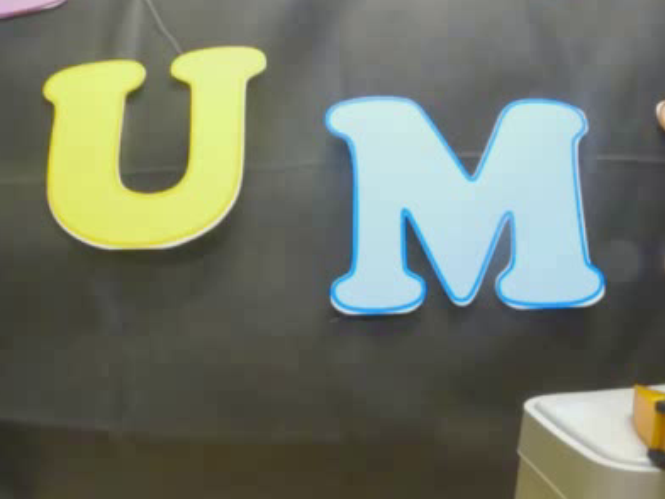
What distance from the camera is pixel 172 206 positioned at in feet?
2.39

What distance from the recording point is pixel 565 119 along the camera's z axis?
75.6 centimetres

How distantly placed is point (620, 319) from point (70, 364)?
2.662ft

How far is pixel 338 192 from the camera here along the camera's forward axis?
739 millimetres

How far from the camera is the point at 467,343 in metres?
0.72

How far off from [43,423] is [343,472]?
461 mm

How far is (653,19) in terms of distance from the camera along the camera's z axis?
795 millimetres

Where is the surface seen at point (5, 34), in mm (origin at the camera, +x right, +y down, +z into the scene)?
(-570, -462, 786)

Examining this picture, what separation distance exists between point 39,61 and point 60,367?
579mm

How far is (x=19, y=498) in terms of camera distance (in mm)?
693

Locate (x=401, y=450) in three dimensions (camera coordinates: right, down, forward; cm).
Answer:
(10.4, 31.5, 70.9)

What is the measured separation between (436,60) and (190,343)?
0.59m

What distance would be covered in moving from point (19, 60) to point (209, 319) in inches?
24.21

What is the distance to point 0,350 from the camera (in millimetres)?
704

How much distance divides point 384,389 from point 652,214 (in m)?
0.51

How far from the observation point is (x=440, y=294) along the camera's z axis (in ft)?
2.38

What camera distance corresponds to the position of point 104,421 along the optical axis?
0.70 metres

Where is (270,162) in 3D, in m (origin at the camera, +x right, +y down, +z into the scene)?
(-0.083, -0.139, 0.741)
